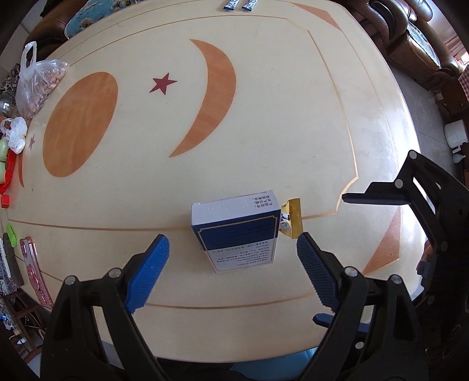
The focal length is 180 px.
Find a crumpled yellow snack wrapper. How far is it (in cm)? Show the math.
Pixel: (292, 217)
Opposite edges: (287, 200), (292, 239)
Span in the image = √((292 - 287)² + (239 - 200)²) = 39 px
Real span ≈ 3.8 cm
Depth = focal length × real span / span in the image = 180 × 3.8 / 39 = 17.5 cm
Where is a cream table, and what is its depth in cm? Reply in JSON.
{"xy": [293, 117], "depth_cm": 20.0}
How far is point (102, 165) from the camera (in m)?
0.189
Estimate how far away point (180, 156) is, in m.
0.193
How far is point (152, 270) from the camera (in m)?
0.086
